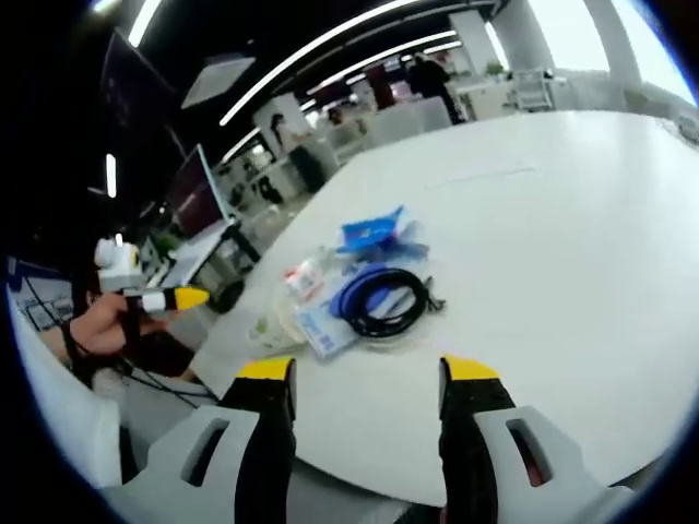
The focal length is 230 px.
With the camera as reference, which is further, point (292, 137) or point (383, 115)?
point (292, 137)

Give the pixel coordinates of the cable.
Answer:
(388, 299)

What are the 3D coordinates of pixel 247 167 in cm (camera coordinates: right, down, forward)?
(-218.6, -171.4, 388.3)

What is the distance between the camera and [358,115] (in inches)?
123.74

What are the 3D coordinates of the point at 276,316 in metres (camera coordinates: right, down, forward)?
(-0.118, 0.085, 0.306)

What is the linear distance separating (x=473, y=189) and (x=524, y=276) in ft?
0.844

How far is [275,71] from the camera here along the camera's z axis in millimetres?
2928

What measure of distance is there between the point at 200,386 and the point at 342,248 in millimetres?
407

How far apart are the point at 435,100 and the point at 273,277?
1087mm

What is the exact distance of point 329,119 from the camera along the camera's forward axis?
277.5cm

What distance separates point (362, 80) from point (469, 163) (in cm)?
336.4

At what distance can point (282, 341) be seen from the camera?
0.296 meters

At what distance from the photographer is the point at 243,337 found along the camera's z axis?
1.307ft

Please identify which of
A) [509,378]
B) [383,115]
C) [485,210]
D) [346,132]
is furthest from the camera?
[346,132]

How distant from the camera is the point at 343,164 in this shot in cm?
289.1

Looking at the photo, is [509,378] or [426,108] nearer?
[509,378]

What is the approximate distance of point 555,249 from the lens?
9.21 inches

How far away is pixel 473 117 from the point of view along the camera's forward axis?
2407mm
